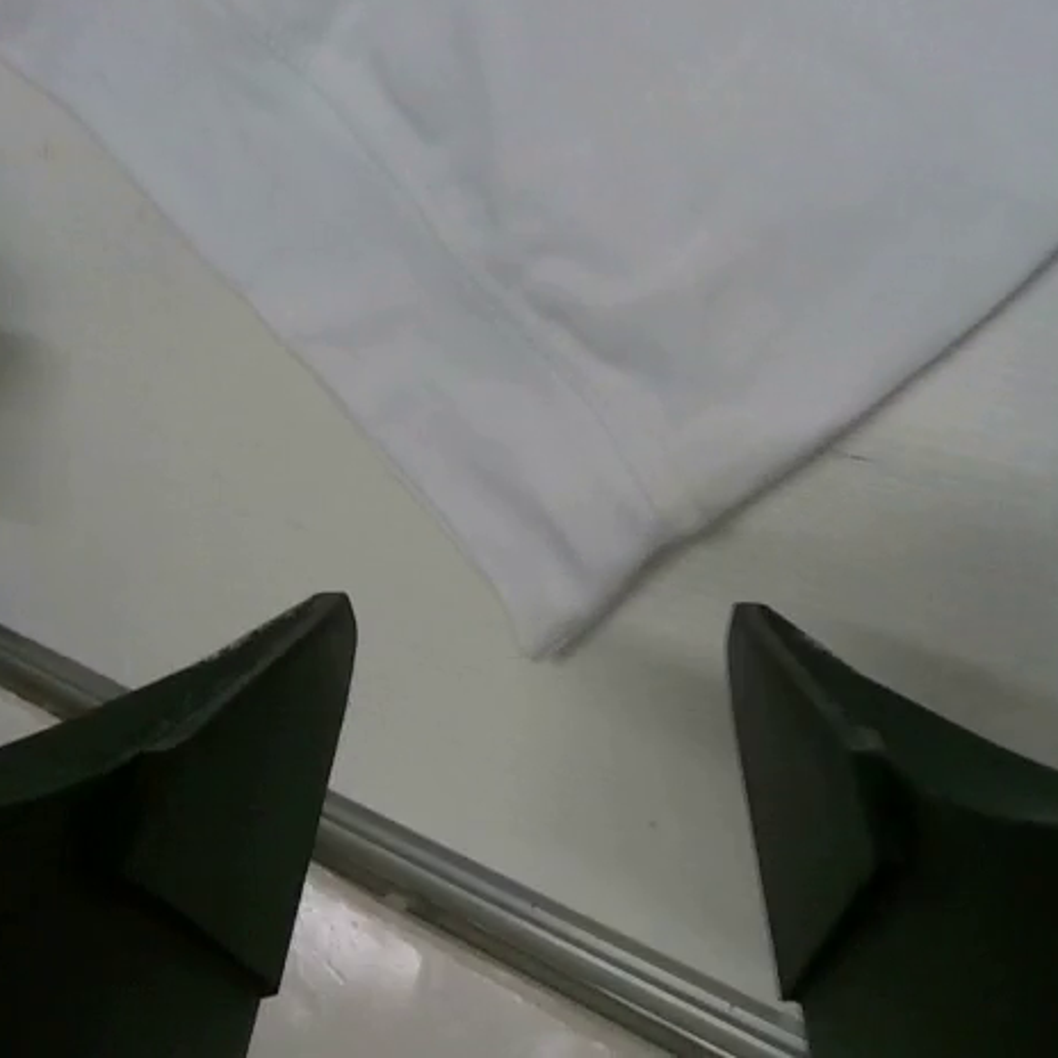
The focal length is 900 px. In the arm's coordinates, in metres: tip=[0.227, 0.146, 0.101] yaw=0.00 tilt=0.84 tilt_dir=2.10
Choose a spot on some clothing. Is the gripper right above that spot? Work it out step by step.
Clothing: at (600, 283)
Spot straight below the gripper: (727, 532)
Error right in the picture ≈ -0.035 m
Error up in the picture ≈ 0.061 m
Picture right, in the arm's axes = (cos(yaw), sin(yaw)) = (cos(0.00), sin(0.00)) = (1.000, 0.000)
Picture up, in the arm's axes = (-sin(yaw), cos(yaw)) = (0.000, 1.000)
Move = error right · picture right + error up · picture up = -0.035 · (1.000, 0.000) + 0.061 · (0.000, 1.000) = (-0.035, 0.061) m
Target = tip + move = (0.227, 0.146) + (-0.035, 0.061) = (0.192, 0.207) m
Length of the move = √((-0.035)² + 0.061²) = 0.070 m
Lined up (within 0.02 m)? 0.070 ≥ 0.02, so no
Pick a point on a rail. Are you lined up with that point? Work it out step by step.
Rail: at (509, 922)
Spot straight below the gripper: (727, 532)
Error right in the picture ≈ -0.070 m
Error up in the picture ≈ -0.139 m
Picture right, in the arm's axes = (cos(yaw), sin(yaw)) = (cos(0.00), sin(0.00)) = (1.000, 0.000)
Picture up, in the arm's axes = (-sin(yaw), cos(yaw)) = (0.000, 1.000)
Move = error right · picture right + error up · picture up = -0.070 · (1.000, 0.000) + (-0.139) · (0.000, 1.000) = (-0.070, -0.139) m
Target = tip + move = (0.227, 0.146) + (-0.070, -0.139) = (0.157, 0.007) m
Length of the move = √((-0.070)² + (-0.139)²) = 0.156 m
Lined up (within 0.02 m)? 0.156 ≥ 0.02, so no
